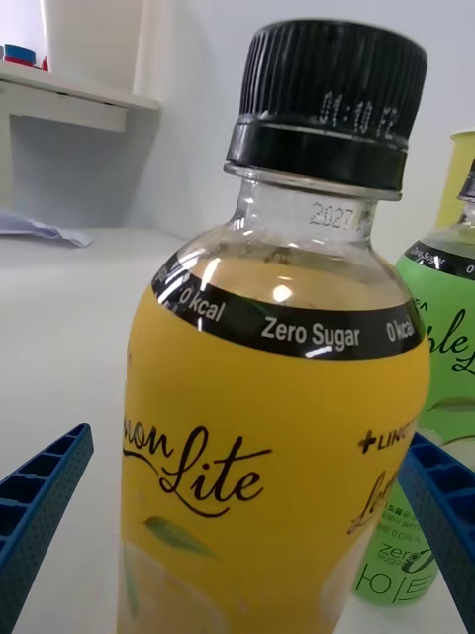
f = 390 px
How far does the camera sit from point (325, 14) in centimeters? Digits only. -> 53.4
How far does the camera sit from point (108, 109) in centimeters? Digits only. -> 81.6
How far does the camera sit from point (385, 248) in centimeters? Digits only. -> 52.8
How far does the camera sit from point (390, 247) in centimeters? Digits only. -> 52.3
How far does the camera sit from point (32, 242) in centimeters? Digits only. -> 66.0
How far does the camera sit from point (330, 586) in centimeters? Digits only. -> 7.7
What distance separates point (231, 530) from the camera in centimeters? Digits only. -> 6.6
